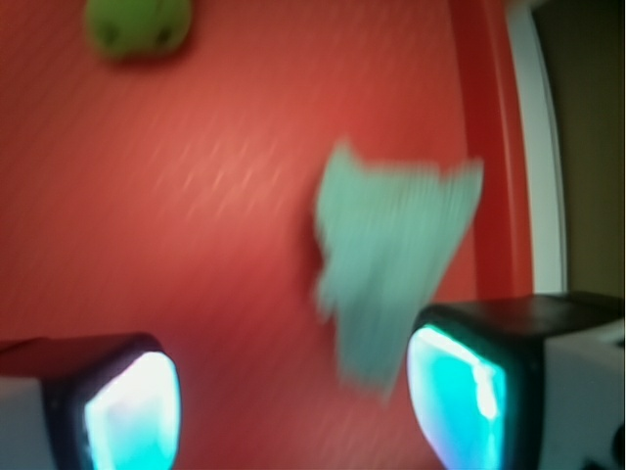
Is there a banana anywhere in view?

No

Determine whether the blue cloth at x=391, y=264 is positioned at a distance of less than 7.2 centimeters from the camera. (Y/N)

N.

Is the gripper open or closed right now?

Open

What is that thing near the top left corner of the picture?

A green rounded object with dark spots

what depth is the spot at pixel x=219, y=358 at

Approx. 12.9 centimeters.

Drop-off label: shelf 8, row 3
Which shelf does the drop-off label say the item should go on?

Shelf 8

